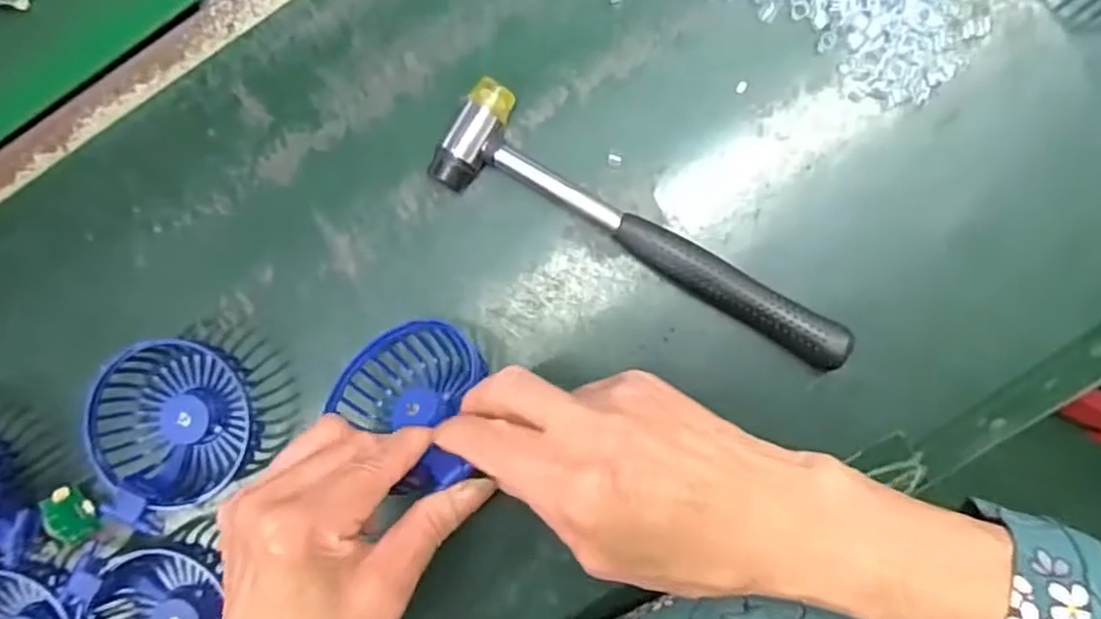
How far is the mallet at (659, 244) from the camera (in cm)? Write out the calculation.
Edges: (455, 117), (834, 370)
Actual size: about 24.2 cm
Apparent size = sqrt((834 - 455)^2 + (370 - 117)^2) = 456 px
Focal length: about 710 px
Depth = focal length * actual size / apparent size = 710 * 24.2 / 456 = 37.7 cm
